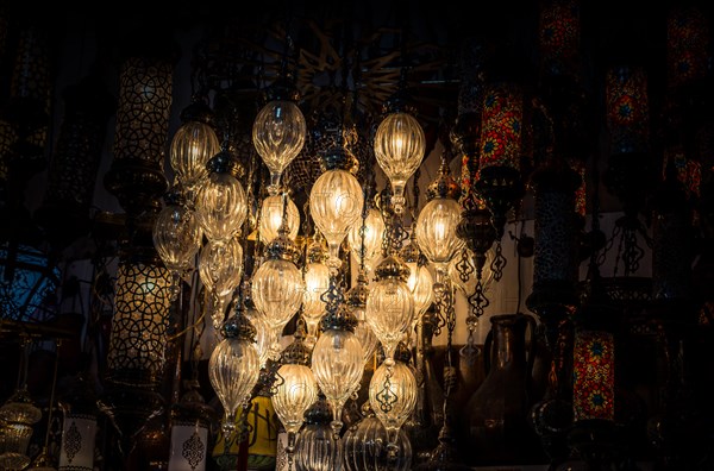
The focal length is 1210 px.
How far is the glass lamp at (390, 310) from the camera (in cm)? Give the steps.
Edge pixels: (389, 255), (389, 364)
Real size ~ 39.7 cm
Size in pixels = 364 - 255 = 109 px
Distance from the camera = focal length * real size / size in pixels = 1210 * 39.7 / 109 = 440.7 cm
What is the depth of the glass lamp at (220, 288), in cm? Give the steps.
Edge pixels: (219, 245), (219, 328)
Real size ~ 31.6 cm
Size in pixels = 328 - 245 = 83 px
Distance from the camera = focal length * real size / size in pixels = 1210 * 31.6 / 83 = 460.7 cm
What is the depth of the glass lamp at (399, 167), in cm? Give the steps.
Edge pixels: (394, 112), (400, 213)
Real size ~ 37.8 cm
Size in pixels = sqrt((400 - 394)**2 + (213 - 112)**2) = 101 px
Distance from the camera = focal length * real size / size in pixels = 1210 * 37.8 / 101 = 452.9 cm
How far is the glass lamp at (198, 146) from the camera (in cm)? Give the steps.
Edge pixels: (205, 103), (176, 183)
Real size ~ 33.0 cm
Size in pixels = sqrt((205 - 176)**2 + (183 - 103)**2) = 85 px
Distance from the camera = focal length * real size / size in pixels = 1210 * 33.0 / 85 = 469.8 cm
